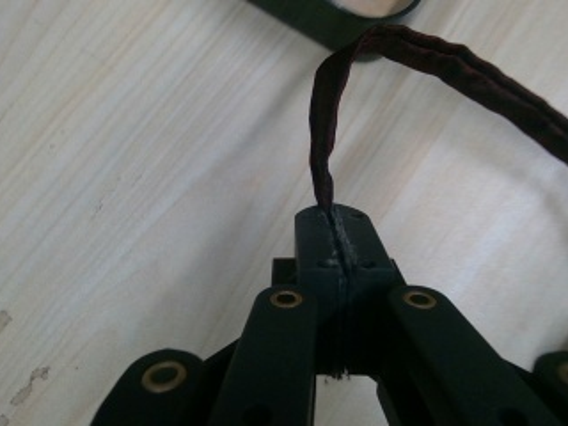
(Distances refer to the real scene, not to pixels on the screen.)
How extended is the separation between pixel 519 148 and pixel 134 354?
17.6cm

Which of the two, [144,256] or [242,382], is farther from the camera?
[144,256]

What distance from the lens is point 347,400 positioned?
0.146 meters

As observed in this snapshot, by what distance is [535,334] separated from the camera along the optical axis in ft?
0.484

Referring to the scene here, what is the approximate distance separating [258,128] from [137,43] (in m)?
0.065

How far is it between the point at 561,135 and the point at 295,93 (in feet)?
0.362

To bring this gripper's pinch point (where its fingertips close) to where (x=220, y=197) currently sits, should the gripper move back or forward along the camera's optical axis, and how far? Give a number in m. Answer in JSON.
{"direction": "forward", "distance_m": 0.044}

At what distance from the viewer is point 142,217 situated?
0.515 ft

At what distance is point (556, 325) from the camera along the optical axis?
0.485 ft

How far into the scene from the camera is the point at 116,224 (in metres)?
0.157

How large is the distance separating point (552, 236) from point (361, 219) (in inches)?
3.78

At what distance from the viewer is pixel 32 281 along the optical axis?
0.509 feet

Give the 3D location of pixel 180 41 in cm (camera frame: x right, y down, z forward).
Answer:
(-4.5, -7.4, 16.6)

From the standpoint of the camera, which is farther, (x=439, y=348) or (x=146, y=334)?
(x=146, y=334)

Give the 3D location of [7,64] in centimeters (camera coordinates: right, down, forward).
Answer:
(-11.8, -6.4, 16.7)

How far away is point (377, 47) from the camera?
0.157 metres

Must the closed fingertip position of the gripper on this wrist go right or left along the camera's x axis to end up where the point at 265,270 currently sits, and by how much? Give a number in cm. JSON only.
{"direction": "left", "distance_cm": 2.0}

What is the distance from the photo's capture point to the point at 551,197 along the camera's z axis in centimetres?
15.4

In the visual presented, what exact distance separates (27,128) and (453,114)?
0.179m

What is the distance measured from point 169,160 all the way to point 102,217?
3.5 cm

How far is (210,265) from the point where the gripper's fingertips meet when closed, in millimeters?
60

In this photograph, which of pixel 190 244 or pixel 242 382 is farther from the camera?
pixel 190 244

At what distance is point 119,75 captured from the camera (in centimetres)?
16.5

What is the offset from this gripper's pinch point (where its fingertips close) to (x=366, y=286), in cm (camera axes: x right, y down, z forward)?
(0.5, 0.8, -3.2)

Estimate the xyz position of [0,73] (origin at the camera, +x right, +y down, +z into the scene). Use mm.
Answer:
(-121, -60, 167)
